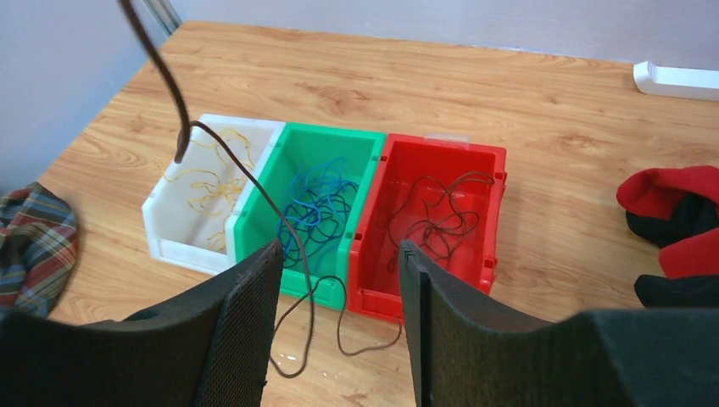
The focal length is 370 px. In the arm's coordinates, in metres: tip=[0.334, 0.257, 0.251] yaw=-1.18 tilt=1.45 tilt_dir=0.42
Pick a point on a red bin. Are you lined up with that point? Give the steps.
Red bin: at (379, 298)
Where the gripper would land if lowered vertically: (394, 359)
Offset right in the image ≈ -0.008 m
Offset up in the image ≈ 0.044 m
Image right, in the arm's axes = (cos(yaw), sin(yaw)) = (cos(-1.18), sin(-1.18)) = (0.381, -0.925)
Image up, in the arm's axes = (-sin(yaw), cos(yaw)) = (0.925, 0.381)
Move = offset right × image right + offset up × image up = -0.008 × (0.381, -0.925) + 0.044 × (0.925, 0.381) = (0.038, 0.024) m
Goal = tip + move = (0.334, 0.257) + (0.038, 0.024) = (0.372, 0.281) m
Distance to move = √(0.038² + 0.024²) = 0.045 m
Lined up (within 0.02 m)? 0.045 ≥ 0.02, so no
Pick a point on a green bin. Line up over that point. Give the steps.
Green bin: at (251, 230)
Where the gripper would land if lowered vertically: (394, 359)
Offset right in the image ≈ -0.133 m
Offset up in the image ≈ 0.113 m
Image right, in the arm's axes = (cos(yaw), sin(yaw)) = (cos(-1.18), sin(-1.18)) = (0.381, -0.925)
Image up, in the arm's axes = (-sin(yaw), cos(yaw)) = (0.925, 0.381)
Move = offset right × image right + offset up × image up = -0.133 × (0.381, -0.925) + 0.113 × (0.925, 0.381) = (0.054, 0.166) m
Goal = tip + move = (0.334, 0.257) + (0.054, 0.166) = (0.388, 0.423) m
Distance to move = √(0.054² + 0.166²) = 0.175 m
Lined up before moving (within 0.02 m)? 0.175 ≥ 0.02, so no
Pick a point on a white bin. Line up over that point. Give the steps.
White bin: at (169, 230)
Where the gripper would land if lowered vertically: (394, 359)
Offset right in the image ≈ -0.249 m
Offset up in the image ≈ 0.137 m
Image right, in the arm's axes = (cos(yaw), sin(yaw)) = (cos(-1.18), sin(-1.18)) = (0.381, -0.925)
Image up, in the arm's axes = (-sin(yaw), cos(yaw)) = (0.925, 0.381)
Move = offset right × image right + offset up × image up = -0.249 × (0.381, -0.925) + 0.137 × (0.925, 0.381) = (0.032, 0.283) m
Goal = tip + move = (0.334, 0.257) + (0.032, 0.283) = (0.366, 0.540) m
Distance to move = √(0.032² + 0.283²) = 0.285 m
Lined up before moving (within 0.02 m)? 0.285 ≥ 0.02, so no
